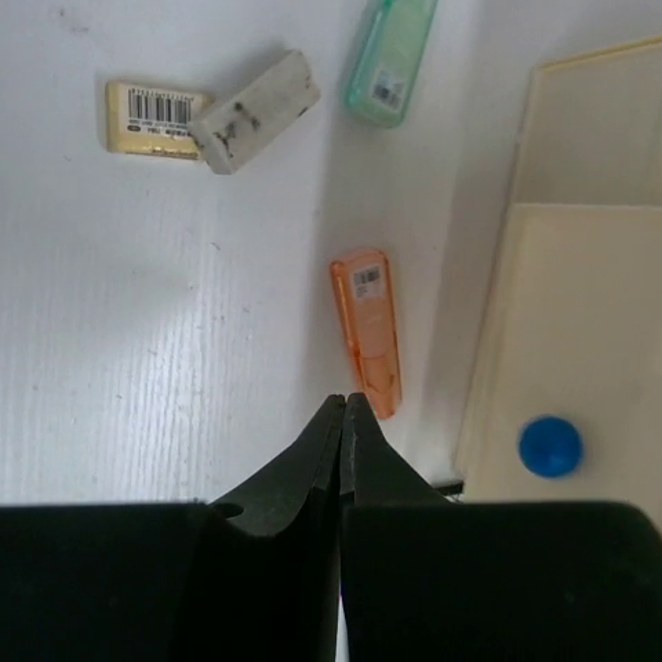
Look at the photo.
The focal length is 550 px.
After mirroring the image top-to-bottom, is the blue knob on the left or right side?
right

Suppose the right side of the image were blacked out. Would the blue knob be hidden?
yes

